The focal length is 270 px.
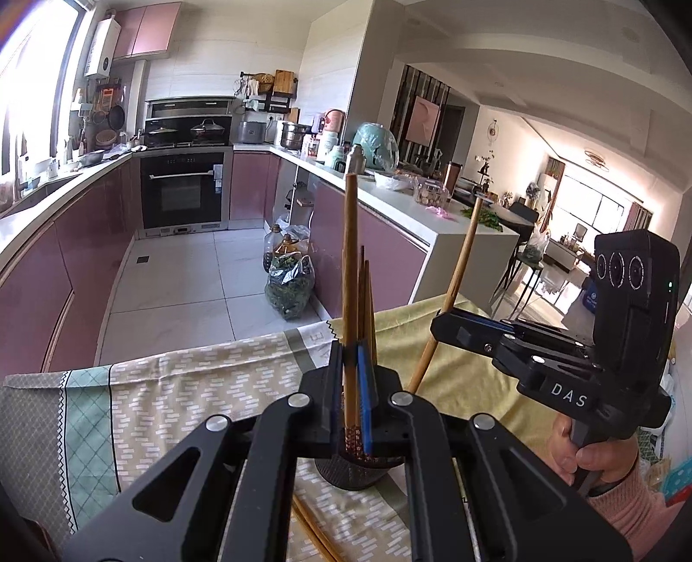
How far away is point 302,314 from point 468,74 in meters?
3.689

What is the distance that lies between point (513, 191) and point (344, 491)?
6.385m

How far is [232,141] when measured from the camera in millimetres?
2059

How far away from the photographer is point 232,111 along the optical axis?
6.711 feet

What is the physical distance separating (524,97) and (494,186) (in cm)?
219.0

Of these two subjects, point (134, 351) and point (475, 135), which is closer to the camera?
point (134, 351)

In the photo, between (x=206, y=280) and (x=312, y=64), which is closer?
(x=206, y=280)

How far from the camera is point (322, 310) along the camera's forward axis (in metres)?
1.479

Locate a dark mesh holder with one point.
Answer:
[353,469]

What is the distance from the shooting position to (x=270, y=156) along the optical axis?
6.787 ft

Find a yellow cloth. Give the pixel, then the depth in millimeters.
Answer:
(472, 382), 376 millimeters

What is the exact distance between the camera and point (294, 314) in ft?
4.818

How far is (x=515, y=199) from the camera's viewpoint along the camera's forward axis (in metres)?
4.854

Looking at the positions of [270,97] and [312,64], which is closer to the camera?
[312,64]

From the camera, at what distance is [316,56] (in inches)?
71.99

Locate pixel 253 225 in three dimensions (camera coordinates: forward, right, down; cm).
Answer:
(237.1, -89.3, -51.9)

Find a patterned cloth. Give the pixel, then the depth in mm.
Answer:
(164,402), 241 mm

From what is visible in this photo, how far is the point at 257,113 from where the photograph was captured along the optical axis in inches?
86.41

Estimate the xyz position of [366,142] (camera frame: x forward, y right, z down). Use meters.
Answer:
(1.521, 0.117, -0.864)

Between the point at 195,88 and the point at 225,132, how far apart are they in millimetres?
659
